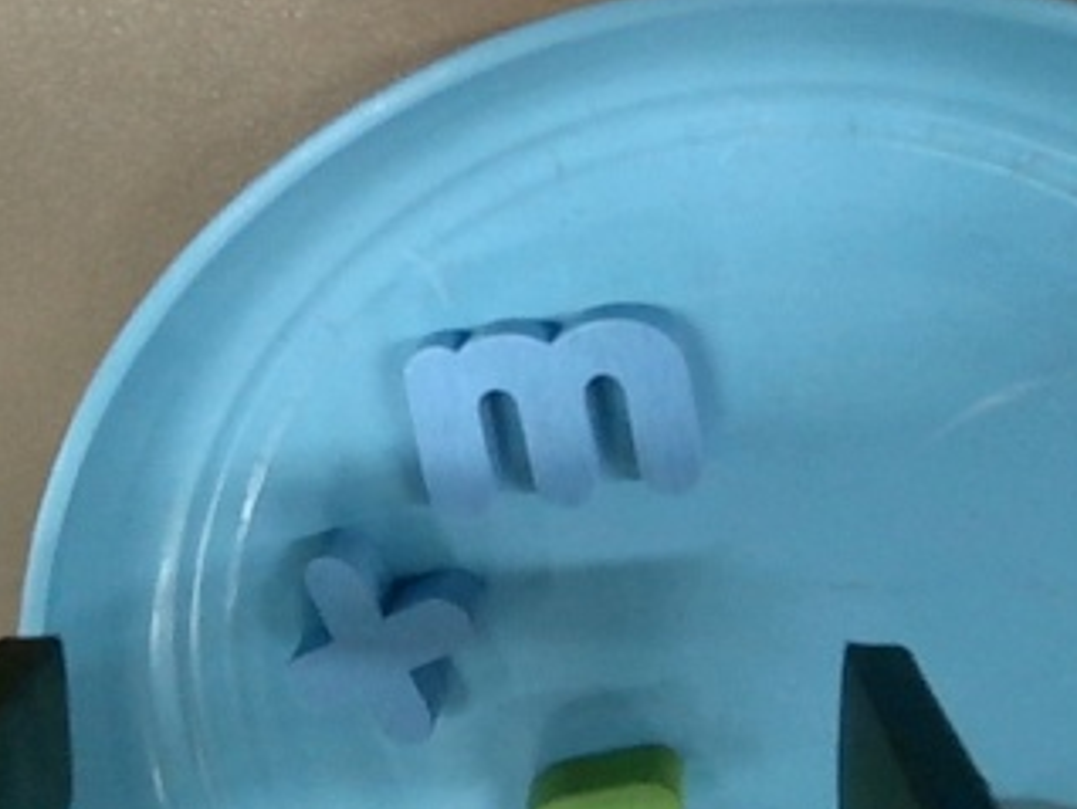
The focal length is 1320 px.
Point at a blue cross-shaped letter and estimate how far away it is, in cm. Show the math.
Location: (377, 648)
Endpoints: (315, 615), (449, 663)
Span in pixels = √((449 - 315)² + (663 - 615)²) = 142 px
Real span ≈ 1.9 cm
Depth = focal length · real span / span in pixels = 1320 · 1.9 / 142 = 17.7 cm
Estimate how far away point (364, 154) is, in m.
0.152
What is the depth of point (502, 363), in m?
0.169
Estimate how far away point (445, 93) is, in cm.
14.5
